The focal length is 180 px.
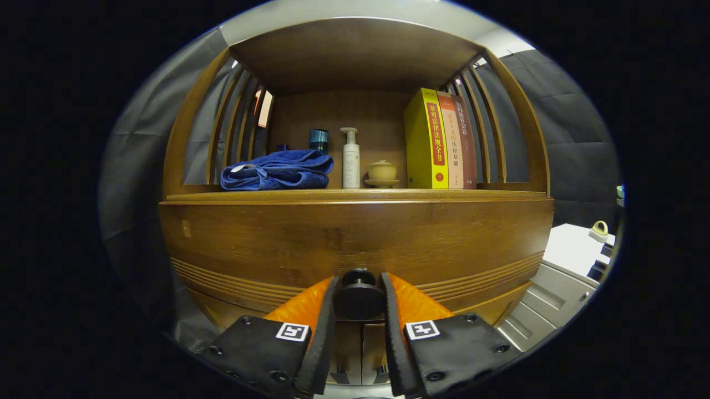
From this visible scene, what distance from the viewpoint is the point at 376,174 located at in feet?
1.627

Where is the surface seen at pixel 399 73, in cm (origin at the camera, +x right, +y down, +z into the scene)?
(12.6, -48.9, 41.5)

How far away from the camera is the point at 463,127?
363mm

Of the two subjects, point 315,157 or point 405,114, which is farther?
point 405,114

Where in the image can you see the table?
(355,195)

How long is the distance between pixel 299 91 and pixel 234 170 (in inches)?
18.34

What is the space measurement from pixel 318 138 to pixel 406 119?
0.954 feet

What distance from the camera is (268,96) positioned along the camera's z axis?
0.451 m

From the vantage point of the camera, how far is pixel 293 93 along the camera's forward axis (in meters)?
0.505

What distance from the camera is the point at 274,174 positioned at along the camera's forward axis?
0.276 metres

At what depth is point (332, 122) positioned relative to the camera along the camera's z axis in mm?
536

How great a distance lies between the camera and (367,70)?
0.410 m

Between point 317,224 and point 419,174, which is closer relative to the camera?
point 317,224

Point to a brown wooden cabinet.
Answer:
(355, 238)

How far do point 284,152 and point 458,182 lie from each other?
397mm

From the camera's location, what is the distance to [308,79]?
1.458 ft

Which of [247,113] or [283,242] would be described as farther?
[247,113]

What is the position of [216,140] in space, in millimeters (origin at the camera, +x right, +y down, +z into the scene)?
(-302, -160, 266)

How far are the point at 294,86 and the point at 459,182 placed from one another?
642mm

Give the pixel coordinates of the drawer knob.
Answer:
(358, 298)
